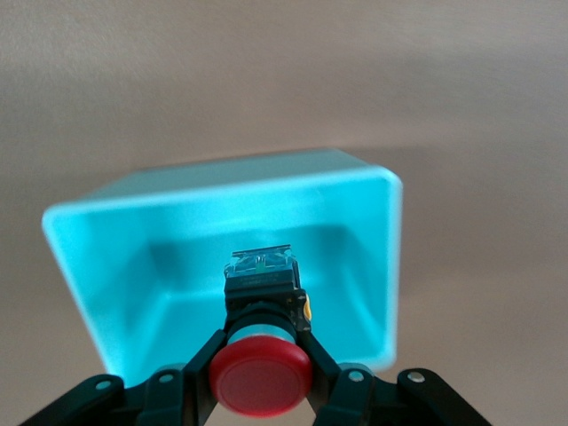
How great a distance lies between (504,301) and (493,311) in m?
0.01

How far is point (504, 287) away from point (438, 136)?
0.441ft

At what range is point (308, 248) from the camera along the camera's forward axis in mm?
229

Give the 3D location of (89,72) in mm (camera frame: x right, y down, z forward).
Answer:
(-104, -76, 179)

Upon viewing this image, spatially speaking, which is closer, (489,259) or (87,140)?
(87,140)

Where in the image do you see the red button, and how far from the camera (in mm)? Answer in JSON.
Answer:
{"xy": [261, 379], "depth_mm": 121}

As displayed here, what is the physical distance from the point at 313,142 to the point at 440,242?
0.12m

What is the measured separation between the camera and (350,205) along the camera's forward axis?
206 millimetres

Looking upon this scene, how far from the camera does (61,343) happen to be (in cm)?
24.8

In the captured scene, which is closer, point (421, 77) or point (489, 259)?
point (421, 77)

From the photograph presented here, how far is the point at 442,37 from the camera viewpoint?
0.18 metres

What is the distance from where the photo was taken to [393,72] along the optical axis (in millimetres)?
190

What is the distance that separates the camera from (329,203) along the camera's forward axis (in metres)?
0.22

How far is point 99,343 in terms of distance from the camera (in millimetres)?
164

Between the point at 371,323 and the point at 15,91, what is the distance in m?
0.23

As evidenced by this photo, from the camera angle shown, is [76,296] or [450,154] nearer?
[76,296]

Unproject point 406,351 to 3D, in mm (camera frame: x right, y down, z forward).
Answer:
(96, 108, 276)

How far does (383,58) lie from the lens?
0.19 metres
